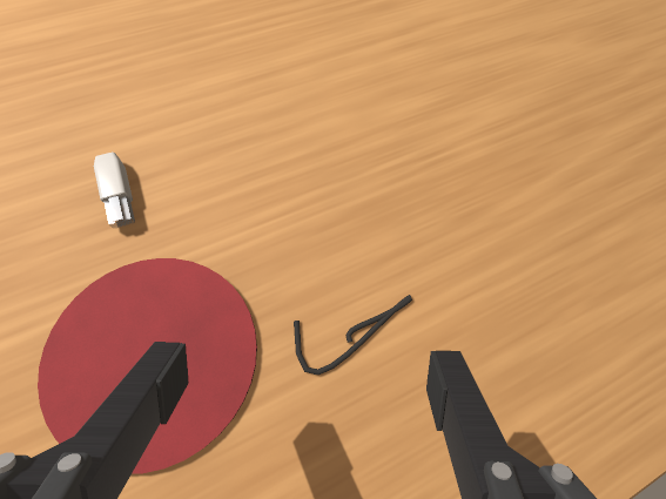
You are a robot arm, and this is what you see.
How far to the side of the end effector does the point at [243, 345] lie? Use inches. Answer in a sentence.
In the left-right direction, the point at [243, 345] is displaced from the claw by 1.6 inches left.
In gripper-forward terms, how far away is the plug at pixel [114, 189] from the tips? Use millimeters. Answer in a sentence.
For the fingertips to be even with the plug at pixel [114, 189], the arm must advance 100 millimeters.
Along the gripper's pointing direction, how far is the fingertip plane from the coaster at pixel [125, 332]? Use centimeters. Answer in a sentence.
The fingertips would come level with the coaster at pixel [125, 332] after a forward move of 6.1 centimeters.
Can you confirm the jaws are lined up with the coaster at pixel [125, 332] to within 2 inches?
no
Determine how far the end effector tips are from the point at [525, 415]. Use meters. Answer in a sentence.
Measured from the fingertips, the point at [525, 415] is 0.144 meters away.
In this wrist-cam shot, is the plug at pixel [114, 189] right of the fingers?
no
